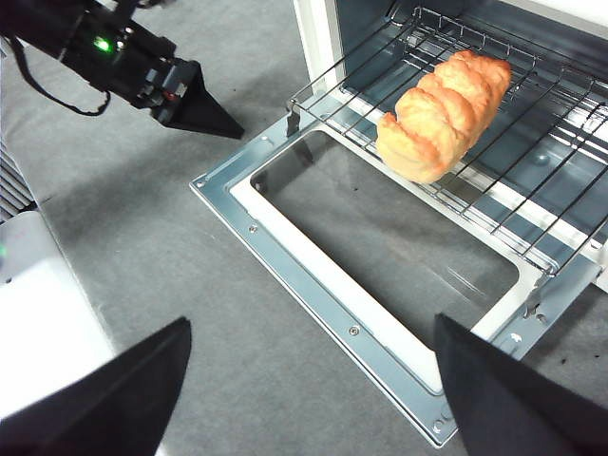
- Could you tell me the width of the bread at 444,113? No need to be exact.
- 6 centimetres
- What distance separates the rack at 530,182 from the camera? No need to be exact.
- 35 centimetres
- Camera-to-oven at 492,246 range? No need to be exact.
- 32 centimetres
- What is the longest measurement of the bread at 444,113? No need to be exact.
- 10 centimetres
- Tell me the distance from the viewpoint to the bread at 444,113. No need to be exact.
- 28 centimetres
